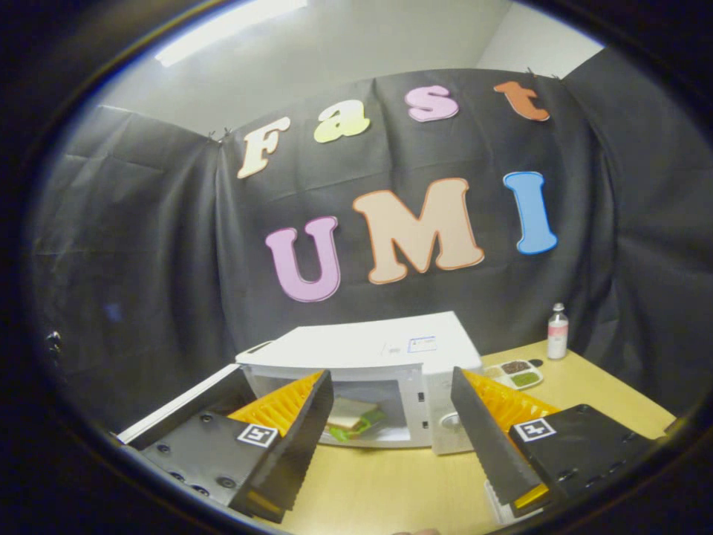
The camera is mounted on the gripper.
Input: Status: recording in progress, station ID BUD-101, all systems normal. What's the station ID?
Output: The station ID is BUD-101.
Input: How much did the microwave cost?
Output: I can't tell the microwave's price from the photo.
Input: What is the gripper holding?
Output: Nothing
Input: Tell me which of the spot at pixel 490,177 and the white microwave near 359,348 is more distant from the lens.
Output: the spot at pixel 490,177
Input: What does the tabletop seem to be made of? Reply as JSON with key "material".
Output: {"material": "wood"}
Input: Is it the spot at pixel 314,183 or the small condiment tray near 515,373 that's farther from the camera?
Output: the spot at pixel 314,183
